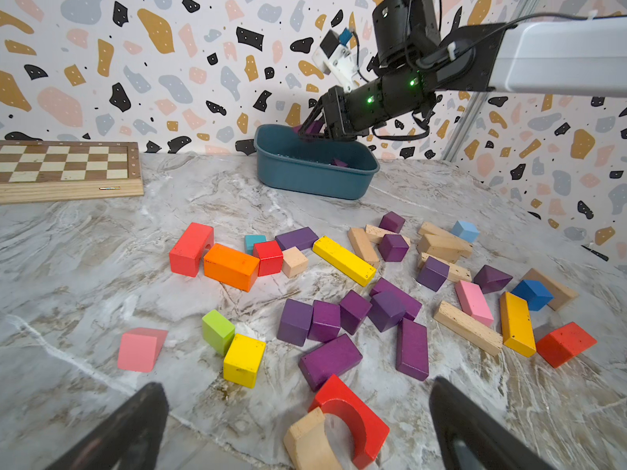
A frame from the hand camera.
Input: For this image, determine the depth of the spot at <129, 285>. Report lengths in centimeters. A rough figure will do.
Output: 27 cm
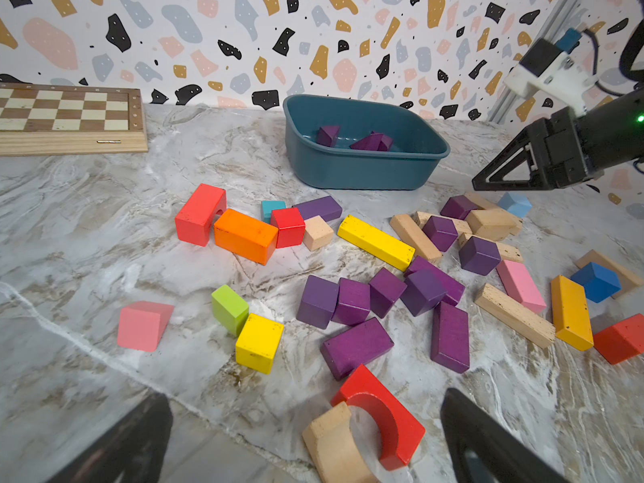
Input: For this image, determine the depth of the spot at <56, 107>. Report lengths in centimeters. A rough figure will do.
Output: 31 cm
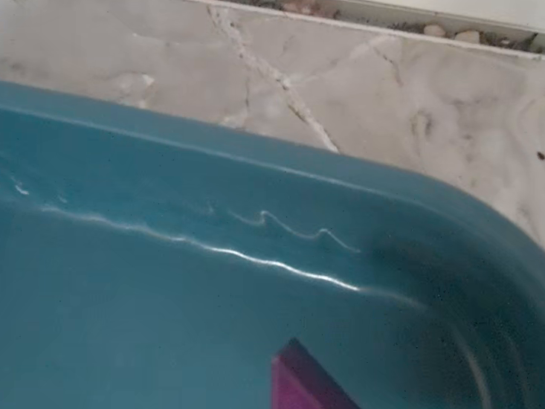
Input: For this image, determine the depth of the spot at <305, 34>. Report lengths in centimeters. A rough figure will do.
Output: 17 cm
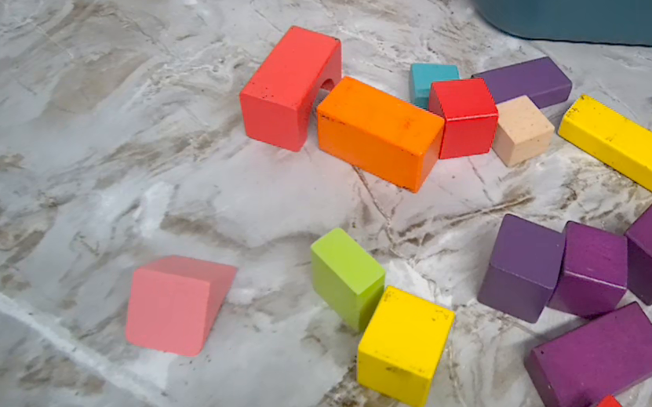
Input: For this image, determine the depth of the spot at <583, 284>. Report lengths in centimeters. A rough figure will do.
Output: 21 cm
